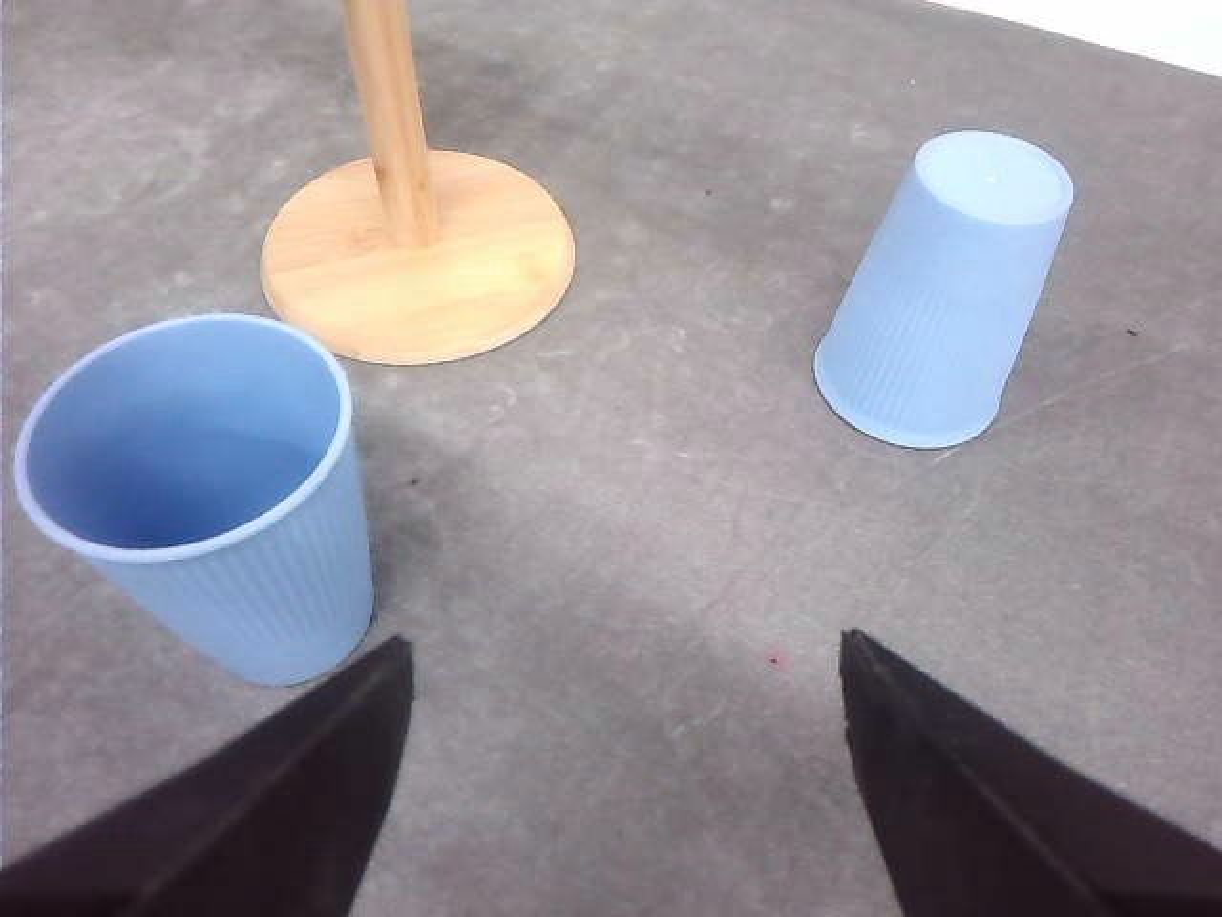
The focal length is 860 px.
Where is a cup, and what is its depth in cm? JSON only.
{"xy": [188, 457], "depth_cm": 27.7}
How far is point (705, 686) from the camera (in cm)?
30.3
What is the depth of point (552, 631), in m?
0.314
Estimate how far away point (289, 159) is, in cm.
48.1
